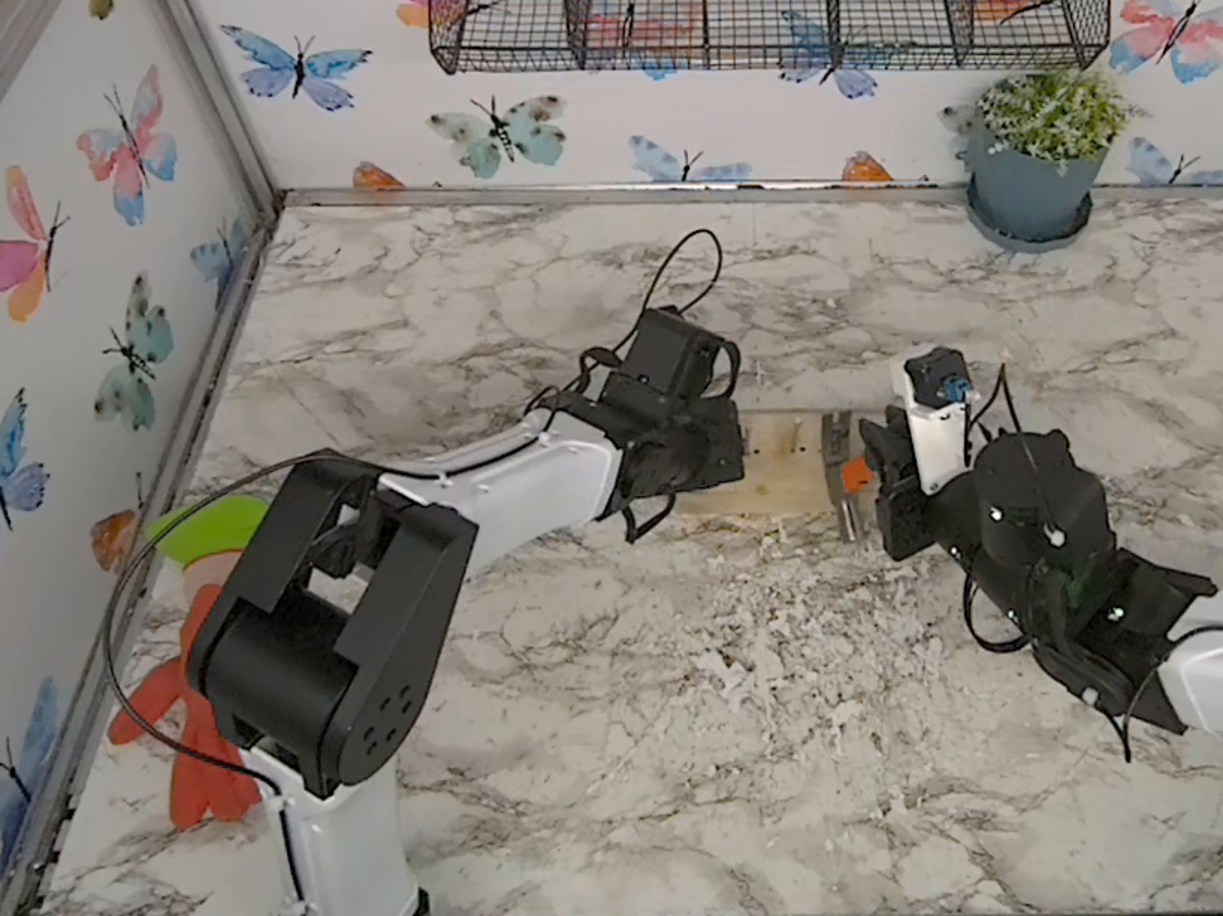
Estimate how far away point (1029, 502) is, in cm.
61.5
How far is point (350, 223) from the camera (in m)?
1.222
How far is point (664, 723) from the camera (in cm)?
87.6
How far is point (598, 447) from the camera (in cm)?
67.6
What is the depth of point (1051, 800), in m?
0.841
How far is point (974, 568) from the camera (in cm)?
69.7
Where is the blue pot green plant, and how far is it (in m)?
(1057, 126), 1.072 m
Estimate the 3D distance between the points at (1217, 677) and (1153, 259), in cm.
67.8
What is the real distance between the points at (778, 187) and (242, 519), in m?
0.648
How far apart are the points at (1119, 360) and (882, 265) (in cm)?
25.3
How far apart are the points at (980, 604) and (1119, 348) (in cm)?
31.5
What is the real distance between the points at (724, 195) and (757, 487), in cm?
42.0
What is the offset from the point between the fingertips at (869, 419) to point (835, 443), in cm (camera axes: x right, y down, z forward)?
-1.5, 3.3, 12.7
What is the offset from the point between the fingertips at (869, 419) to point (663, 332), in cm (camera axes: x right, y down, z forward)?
-14.8, -6.5, -5.2
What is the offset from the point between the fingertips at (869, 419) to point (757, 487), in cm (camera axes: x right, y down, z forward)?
-8.1, 7.3, 13.5
